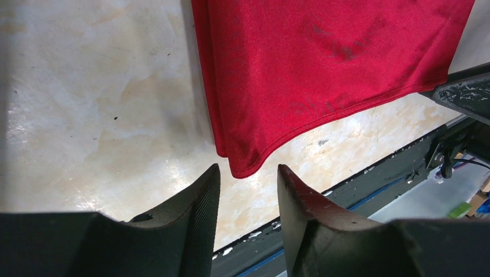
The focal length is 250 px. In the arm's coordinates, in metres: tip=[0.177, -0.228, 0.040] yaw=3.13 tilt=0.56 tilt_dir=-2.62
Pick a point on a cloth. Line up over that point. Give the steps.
Cloth: at (308, 60)
Where the gripper would land: (245, 166)
Error right in the image ≈ 0.056 m
Error up in the image ≈ 0.051 m
Image right, in the arm's axes = (cos(yaw), sin(yaw)) = (cos(3.13), sin(3.13)) = (-1.000, 0.012)
Image up, in the arm's axes = (-sin(yaw), cos(yaw)) = (-0.012, -1.000)
Move = error right × image right + error up × image up = 0.056 × (-1.000, 0.012) + 0.051 × (-0.012, -1.000) = (-0.057, -0.050) m
Goal = tip + move = (0.177, -0.228) + (-0.057, -0.050) = (0.120, -0.278) m
Distance to move = √((-0.057)² + (-0.050)²) = 0.076 m
Lined up before the move (within 0.02 m)? 0.076 ≥ 0.02, so no
